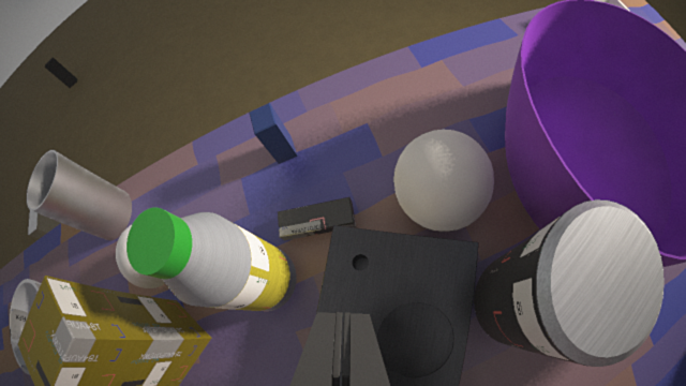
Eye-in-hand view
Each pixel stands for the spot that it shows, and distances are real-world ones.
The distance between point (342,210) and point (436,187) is 80 mm.
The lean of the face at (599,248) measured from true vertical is 90 degrees.
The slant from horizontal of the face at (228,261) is 64 degrees.
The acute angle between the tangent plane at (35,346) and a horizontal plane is 0 degrees.
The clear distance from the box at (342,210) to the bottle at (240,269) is 8 mm.
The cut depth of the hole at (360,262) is 14 mm.
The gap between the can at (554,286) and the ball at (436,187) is 29 mm.
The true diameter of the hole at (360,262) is 11 mm.
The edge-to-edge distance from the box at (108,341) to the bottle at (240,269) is 43 mm.
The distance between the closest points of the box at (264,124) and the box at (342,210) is 46 mm.
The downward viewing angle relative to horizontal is 67 degrees.
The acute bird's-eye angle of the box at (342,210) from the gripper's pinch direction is 11 degrees.
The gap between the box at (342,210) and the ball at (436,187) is 36 mm.
